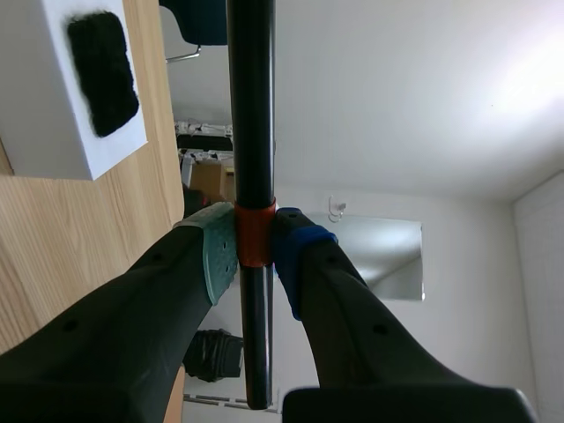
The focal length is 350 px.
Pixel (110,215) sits 47 cm from the camera.
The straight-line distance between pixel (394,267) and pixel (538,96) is 146 cm.
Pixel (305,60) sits 151 cm from the camera.
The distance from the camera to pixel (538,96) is 154 cm.
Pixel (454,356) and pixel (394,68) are 196 cm apart.
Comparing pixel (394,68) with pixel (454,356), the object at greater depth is pixel (454,356).
